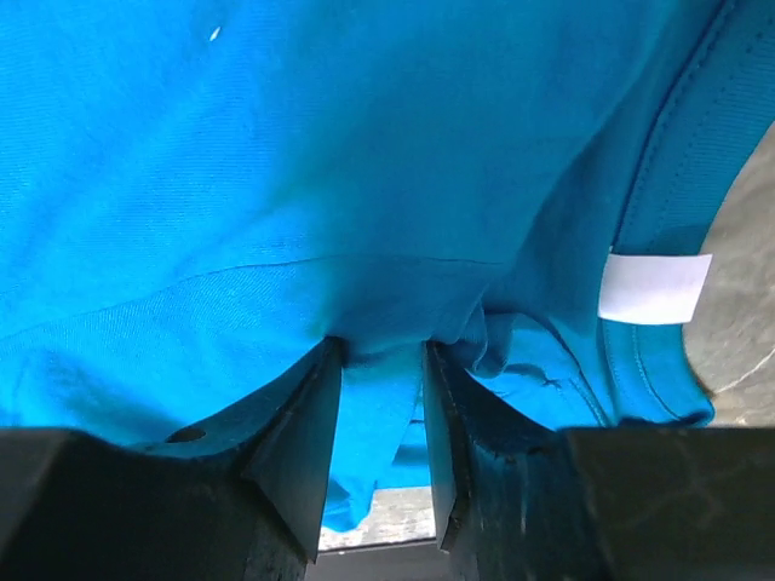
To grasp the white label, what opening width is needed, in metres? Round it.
0.03 metres
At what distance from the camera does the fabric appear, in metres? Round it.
0.11 metres
